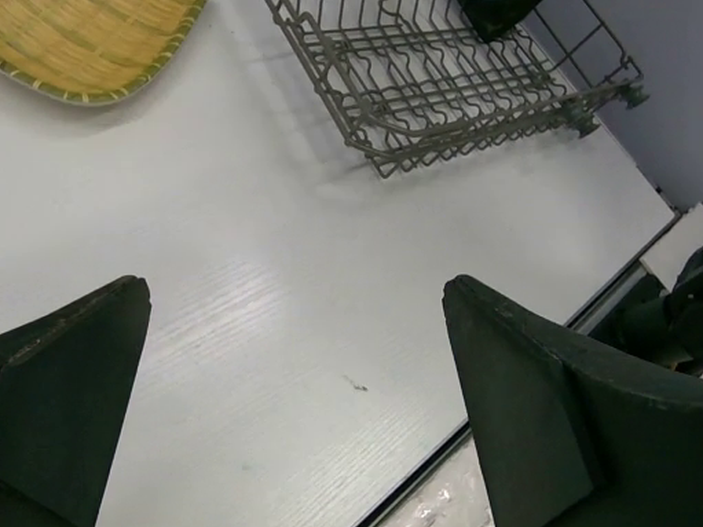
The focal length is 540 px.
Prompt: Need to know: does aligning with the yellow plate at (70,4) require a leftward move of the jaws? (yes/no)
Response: yes

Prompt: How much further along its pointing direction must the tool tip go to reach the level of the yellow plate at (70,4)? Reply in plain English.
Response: Ignoring sideways offset, the yellow plate at (70,4) is ahead of the fingertips along the gripper's pointing direction by 35.4cm.

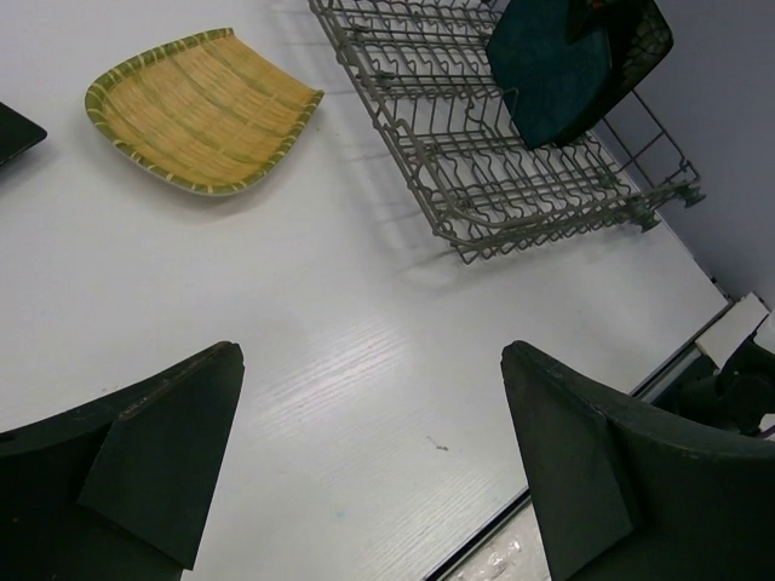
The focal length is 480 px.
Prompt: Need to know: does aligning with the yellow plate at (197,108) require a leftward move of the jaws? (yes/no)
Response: yes

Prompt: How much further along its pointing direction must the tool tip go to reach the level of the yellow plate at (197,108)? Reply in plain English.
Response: Ignoring sideways offset, the yellow plate at (197,108) is ahead of the fingertips along the gripper's pointing direction by 36.1cm.

